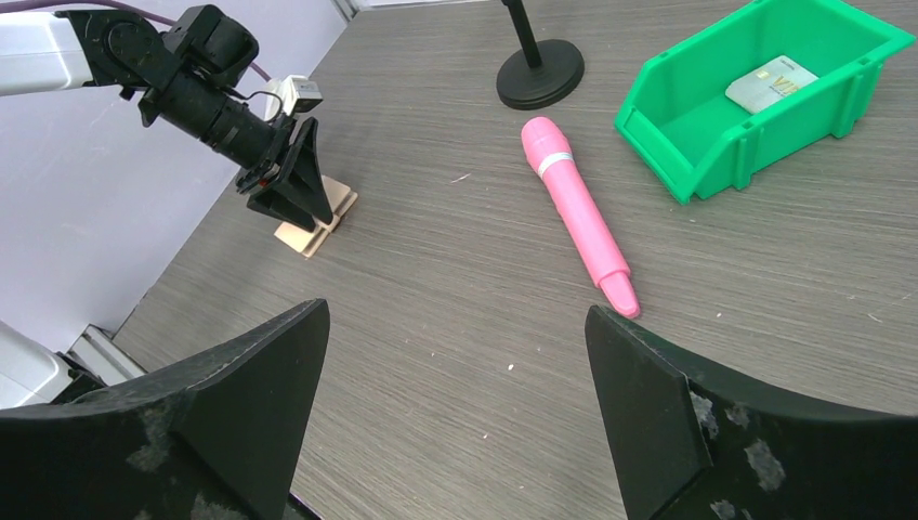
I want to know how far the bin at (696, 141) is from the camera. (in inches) 17.5 inches.
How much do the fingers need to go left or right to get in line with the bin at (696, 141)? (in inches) Right by 8.9 inches.
